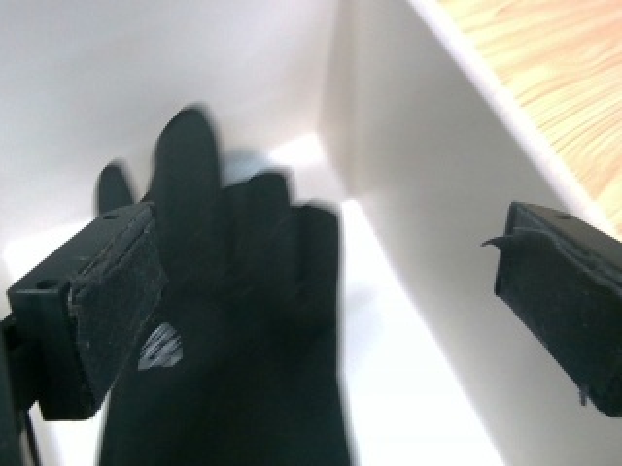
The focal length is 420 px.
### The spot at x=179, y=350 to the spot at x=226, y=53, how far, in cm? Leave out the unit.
16.1

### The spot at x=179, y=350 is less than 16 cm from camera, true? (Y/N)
N

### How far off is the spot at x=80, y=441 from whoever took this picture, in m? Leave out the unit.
0.209

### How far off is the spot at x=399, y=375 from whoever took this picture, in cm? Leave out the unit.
23.9

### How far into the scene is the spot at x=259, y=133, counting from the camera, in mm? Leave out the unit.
281

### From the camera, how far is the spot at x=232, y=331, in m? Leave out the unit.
0.236

